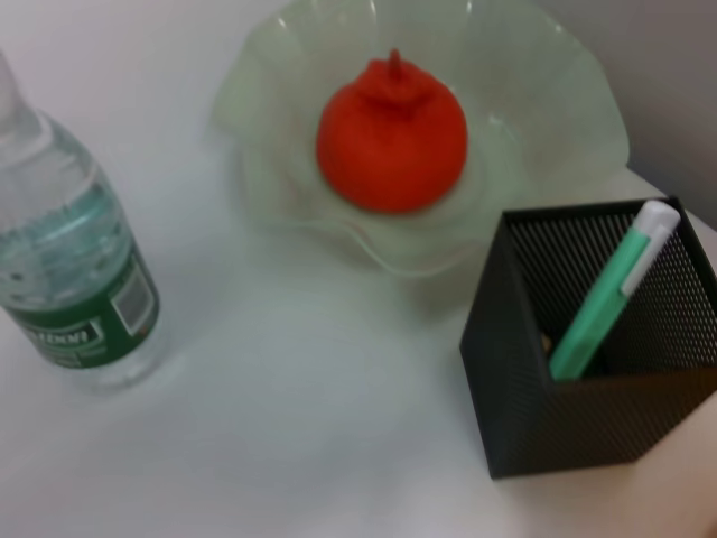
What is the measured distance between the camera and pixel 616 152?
0.357 m

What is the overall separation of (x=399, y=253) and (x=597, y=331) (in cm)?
13.2

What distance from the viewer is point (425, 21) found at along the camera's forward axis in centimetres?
42.3

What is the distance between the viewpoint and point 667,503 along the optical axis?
309mm

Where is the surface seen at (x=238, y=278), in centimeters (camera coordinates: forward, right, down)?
(36.6, -6.9, 0.4)

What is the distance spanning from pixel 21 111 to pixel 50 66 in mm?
267

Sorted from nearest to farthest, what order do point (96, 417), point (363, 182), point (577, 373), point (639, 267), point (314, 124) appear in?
point (639, 267) < point (577, 373) < point (96, 417) < point (363, 182) < point (314, 124)

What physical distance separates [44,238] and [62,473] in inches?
5.00

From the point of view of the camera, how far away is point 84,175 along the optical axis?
0.244 metres

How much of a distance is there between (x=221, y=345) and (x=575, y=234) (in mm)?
181

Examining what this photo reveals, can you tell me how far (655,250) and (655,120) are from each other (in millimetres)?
195

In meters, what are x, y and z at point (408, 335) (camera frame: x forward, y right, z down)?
(0.350, 0.022, 0.034)

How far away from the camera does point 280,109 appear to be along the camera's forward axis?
1.294ft

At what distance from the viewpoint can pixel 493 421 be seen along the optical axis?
29.8 cm

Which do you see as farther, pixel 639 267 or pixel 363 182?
pixel 363 182

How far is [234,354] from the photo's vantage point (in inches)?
13.46

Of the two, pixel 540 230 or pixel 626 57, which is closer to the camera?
pixel 540 230

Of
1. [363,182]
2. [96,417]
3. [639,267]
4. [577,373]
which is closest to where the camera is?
[639,267]

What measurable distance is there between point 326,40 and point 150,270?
17.3 centimetres

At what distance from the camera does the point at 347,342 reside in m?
0.347

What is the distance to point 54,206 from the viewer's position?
0.771ft

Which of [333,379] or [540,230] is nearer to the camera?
[540,230]

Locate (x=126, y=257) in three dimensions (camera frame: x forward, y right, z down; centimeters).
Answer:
(27.4, -9.6, -0.5)
